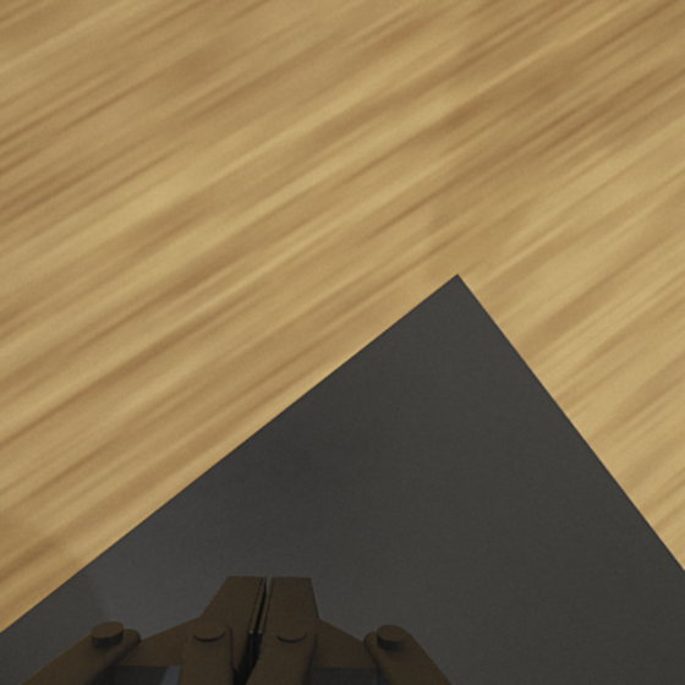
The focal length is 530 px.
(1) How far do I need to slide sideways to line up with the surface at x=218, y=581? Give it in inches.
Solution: left: 0.8 inches
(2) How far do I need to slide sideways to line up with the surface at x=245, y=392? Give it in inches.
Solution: left: 0.5 inches
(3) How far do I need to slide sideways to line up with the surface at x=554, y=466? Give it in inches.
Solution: right: 3.3 inches
